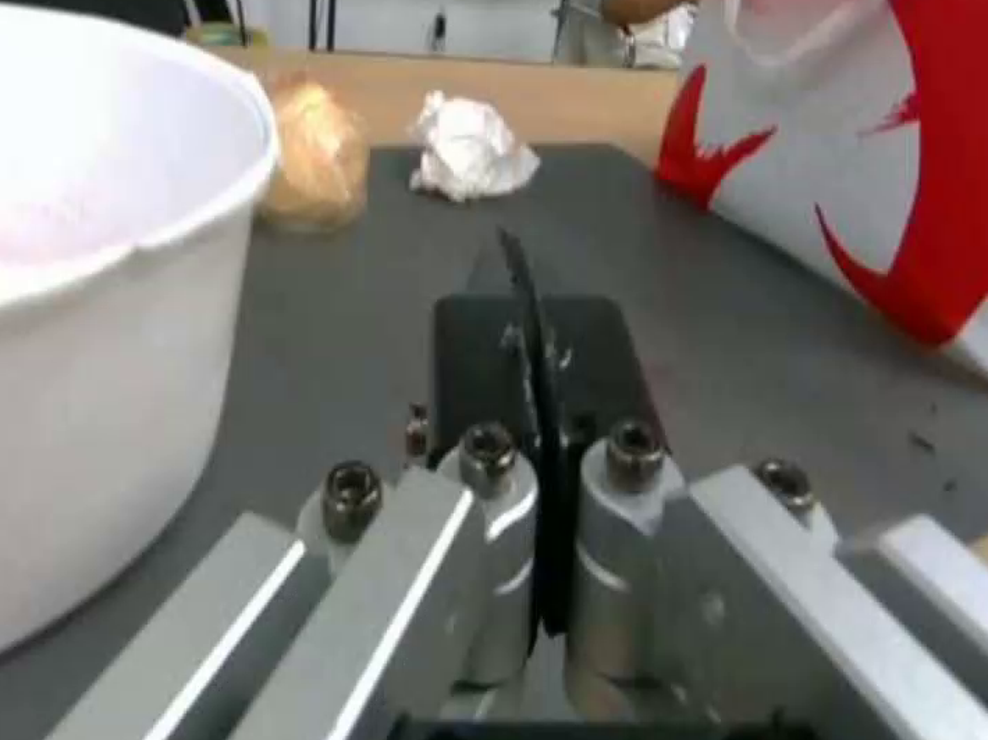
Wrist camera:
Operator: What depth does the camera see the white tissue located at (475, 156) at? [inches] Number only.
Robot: 18.5
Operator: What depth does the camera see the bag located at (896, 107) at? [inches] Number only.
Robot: 15.0
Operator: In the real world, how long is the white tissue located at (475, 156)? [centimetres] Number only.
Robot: 8.7
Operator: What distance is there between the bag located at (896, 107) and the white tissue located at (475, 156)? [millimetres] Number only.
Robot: 254
